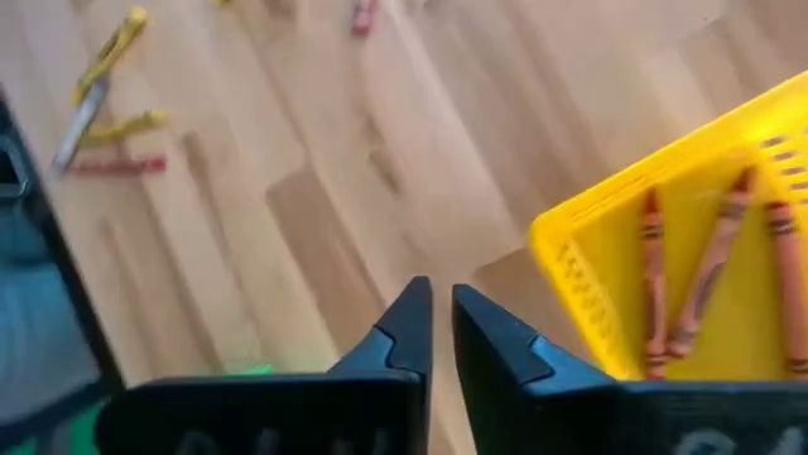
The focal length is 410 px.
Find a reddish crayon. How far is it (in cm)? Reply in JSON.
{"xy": [736, 202], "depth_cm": 18.0}
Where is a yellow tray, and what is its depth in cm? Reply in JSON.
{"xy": [585, 234], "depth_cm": 20.5}
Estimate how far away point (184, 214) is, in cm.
28.5
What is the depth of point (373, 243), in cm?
24.4
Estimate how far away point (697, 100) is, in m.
0.190
